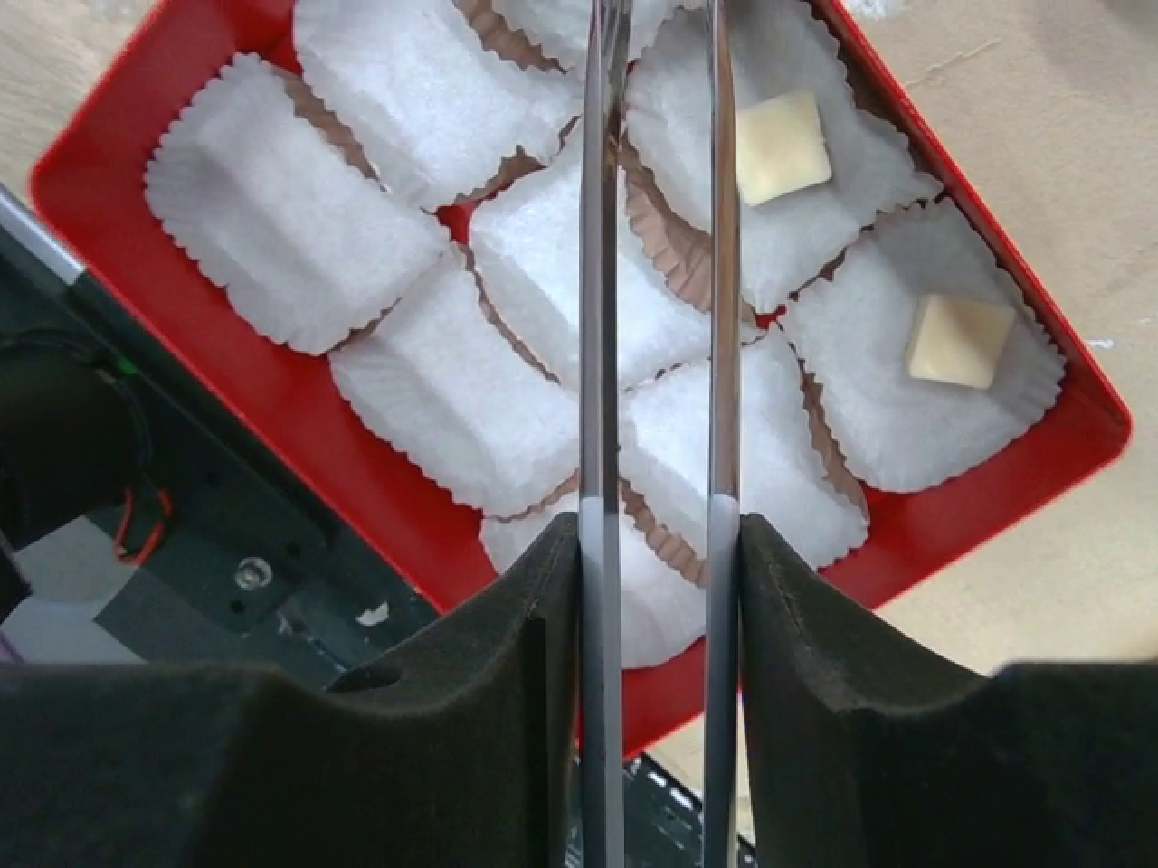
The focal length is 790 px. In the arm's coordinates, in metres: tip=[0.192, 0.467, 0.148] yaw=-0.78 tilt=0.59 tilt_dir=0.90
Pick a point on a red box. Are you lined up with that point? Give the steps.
Red box: pixel (160, 277)
Going straight down, the gripper lands at: (692, 381)
Offset right in the image ≈ -0.161 m
Offset up in the image ≈ 0.038 m
Image right, in the arm's axes = (cos(yaw), sin(yaw)) = (cos(-0.78), sin(-0.78)) = (0.711, -0.703)
Image up, in the arm's axes = (-sin(yaw), cos(yaw)) = (0.703, 0.711)
Move = offset right × image right + offset up × image up = -0.161 × (0.711, -0.703) + 0.038 × (0.703, 0.711) = (-0.088, 0.140) m
Target = tip + move = (0.192, 0.467) + (-0.088, 0.140) = (0.104, 0.607) m
Distance to move = √((-0.088)² + 0.140²) = 0.165 m
Lined up (within 0.02 m)? 0.165 ≥ 0.02, so no
